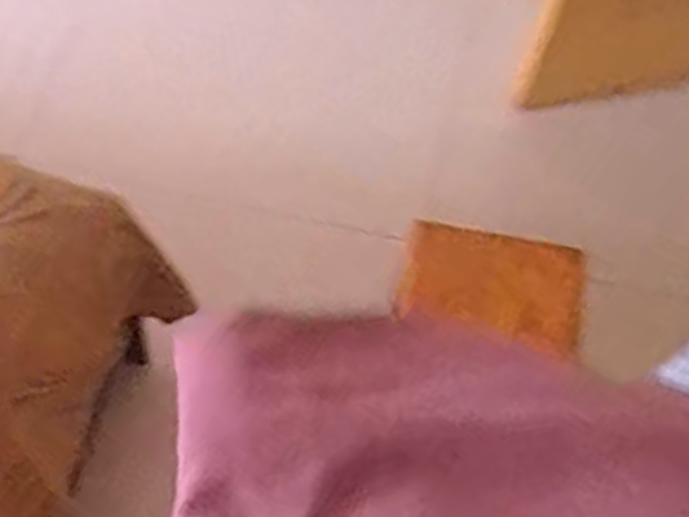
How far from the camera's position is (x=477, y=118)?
2.26 metres

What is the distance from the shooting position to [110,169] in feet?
7.58

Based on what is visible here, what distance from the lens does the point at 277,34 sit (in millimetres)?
2303

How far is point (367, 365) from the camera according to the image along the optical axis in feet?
1.38

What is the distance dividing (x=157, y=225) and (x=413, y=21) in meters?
0.78

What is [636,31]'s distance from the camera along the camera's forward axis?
1.85 m

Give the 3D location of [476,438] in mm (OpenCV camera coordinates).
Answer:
(51, 74, 404)

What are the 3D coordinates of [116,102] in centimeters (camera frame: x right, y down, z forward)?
(-55.2, -37.5, 226.3)

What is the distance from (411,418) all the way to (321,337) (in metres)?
0.05

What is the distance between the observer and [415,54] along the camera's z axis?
7.453ft

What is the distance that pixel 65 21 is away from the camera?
217.6 centimetres

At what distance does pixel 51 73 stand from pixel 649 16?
1.27 m

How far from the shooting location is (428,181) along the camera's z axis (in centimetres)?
231.4

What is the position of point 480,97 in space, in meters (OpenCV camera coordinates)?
(0.290, -0.360, 2.252)

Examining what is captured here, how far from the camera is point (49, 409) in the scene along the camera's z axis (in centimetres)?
110.0
